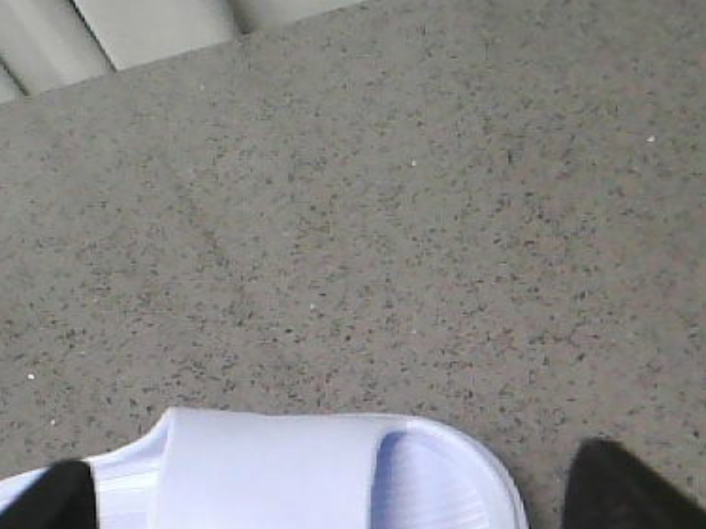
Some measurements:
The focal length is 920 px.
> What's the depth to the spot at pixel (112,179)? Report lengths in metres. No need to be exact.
0.57
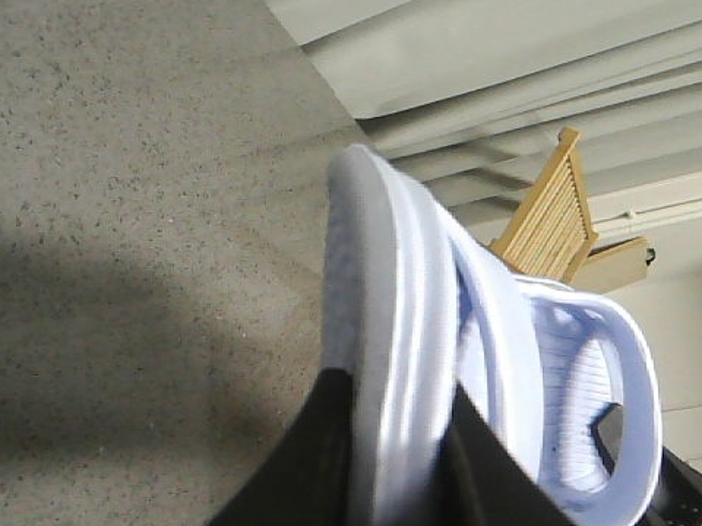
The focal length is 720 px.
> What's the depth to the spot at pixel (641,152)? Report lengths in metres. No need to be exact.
1.11
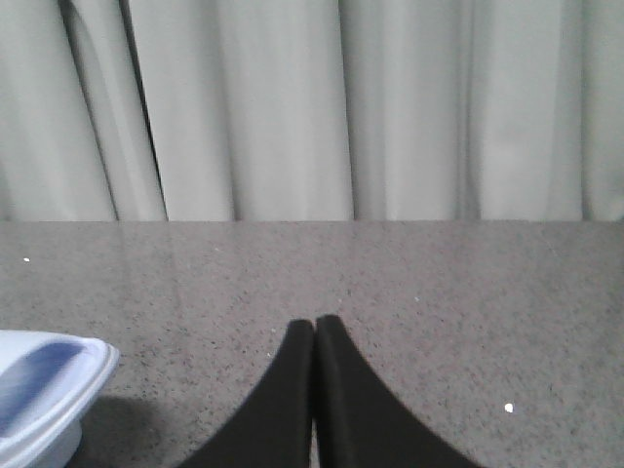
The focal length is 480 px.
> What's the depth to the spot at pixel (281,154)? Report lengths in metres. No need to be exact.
0.64
